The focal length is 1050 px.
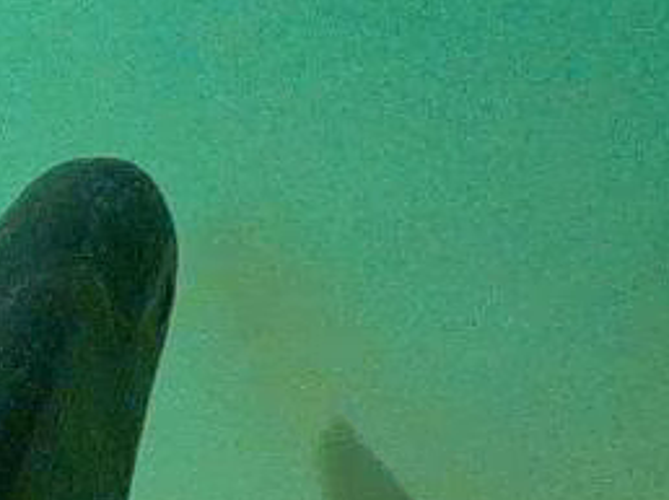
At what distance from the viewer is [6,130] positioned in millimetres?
129

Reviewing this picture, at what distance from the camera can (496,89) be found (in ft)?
0.349

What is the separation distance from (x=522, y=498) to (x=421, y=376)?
0.020 metres

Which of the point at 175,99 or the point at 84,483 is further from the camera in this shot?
the point at 175,99

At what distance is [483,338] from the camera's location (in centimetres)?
12.1

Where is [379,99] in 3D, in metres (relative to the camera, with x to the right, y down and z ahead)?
(0.005, -0.016, 0.111)

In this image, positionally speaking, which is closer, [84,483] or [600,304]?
[84,483]

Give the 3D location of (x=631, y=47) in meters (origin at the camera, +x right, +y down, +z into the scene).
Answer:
(0.029, -0.020, 0.100)

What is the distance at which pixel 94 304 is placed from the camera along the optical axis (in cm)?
7.8

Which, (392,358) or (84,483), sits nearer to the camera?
(84,483)

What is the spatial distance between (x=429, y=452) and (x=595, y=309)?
0.102 ft

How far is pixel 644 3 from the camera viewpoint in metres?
0.098

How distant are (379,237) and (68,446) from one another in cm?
5.6

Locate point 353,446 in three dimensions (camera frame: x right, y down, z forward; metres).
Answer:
(0.003, 0.025, 0.137)

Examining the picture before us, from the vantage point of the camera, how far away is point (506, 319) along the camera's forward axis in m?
0.119

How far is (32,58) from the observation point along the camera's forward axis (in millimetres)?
123

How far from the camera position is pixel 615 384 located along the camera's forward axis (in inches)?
4.62

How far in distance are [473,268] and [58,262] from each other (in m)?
0.053

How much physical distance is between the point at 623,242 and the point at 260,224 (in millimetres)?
42

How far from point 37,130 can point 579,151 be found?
0.213 feet

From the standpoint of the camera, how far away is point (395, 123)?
0.112 meters
